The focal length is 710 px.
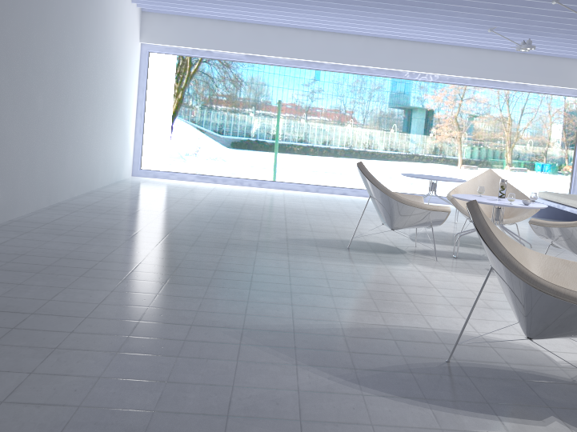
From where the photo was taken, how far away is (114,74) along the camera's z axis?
30.3 feet

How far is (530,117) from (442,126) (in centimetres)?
164

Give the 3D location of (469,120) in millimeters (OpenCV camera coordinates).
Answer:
(3251, -1719, 12550)

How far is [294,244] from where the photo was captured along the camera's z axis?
20.0 feet

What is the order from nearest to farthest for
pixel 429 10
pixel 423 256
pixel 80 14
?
pixel 423 256 → pixel 80 14 → pixel 429 10

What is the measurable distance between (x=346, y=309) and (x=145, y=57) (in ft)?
25.3

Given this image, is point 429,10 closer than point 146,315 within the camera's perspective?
No

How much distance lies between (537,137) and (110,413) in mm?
11572

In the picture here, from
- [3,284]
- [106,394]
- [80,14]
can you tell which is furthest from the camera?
[80,14]

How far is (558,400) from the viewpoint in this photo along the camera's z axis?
2.87 m

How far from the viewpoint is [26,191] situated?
637 centimetres

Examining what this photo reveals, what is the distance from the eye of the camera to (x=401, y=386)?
2.88 m

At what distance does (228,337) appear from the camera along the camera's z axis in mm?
3357

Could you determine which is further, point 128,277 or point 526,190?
point 526,190

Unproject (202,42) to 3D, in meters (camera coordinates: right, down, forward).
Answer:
(-1.27, -2.59, 10.58)

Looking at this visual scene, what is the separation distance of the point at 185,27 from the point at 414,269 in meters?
6.53

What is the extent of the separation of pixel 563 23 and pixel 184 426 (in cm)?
709

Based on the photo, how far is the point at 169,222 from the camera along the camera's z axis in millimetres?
6721

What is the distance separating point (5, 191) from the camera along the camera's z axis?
589 centimetres

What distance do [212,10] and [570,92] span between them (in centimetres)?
566

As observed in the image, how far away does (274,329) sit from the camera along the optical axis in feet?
11.6

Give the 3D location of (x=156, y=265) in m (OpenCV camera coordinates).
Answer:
(-0.87, 0.33, 4.79)

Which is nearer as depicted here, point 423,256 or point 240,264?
point 240,264
